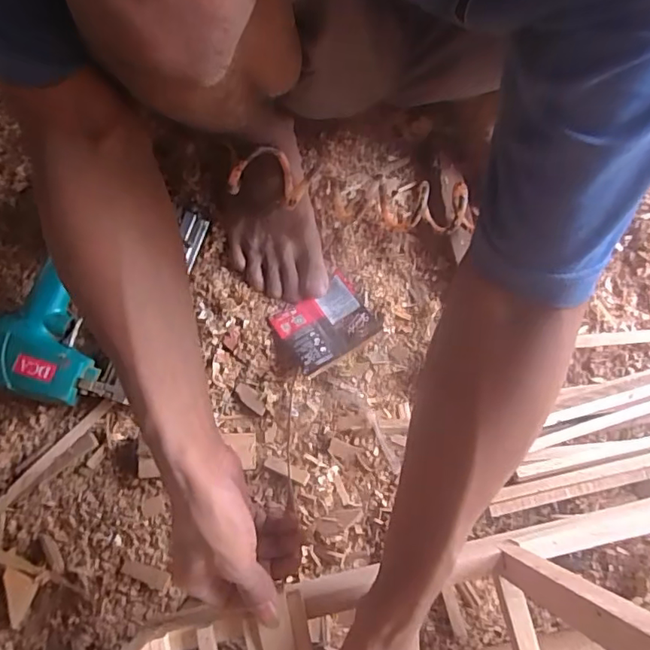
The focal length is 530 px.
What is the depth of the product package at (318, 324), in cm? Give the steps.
Edges: (280, 349), (358, 297)
Physical size ≈ 9.6 cm
Size in pixels = √((358 - 280)² + (349 - 297)²) = 94 px
Depth = focal length · physical size / size in pixels = 530 · 9.6 / 94 = 54.1 cm
